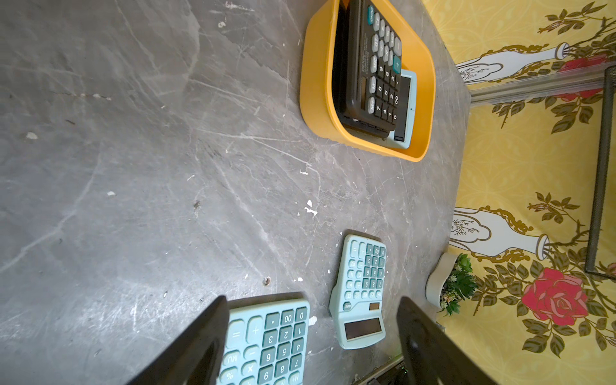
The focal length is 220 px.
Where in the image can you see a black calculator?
(x=372, y=76)

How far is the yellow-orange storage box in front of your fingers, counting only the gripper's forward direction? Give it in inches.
Roughly 6.8 inches ahead of the tips.

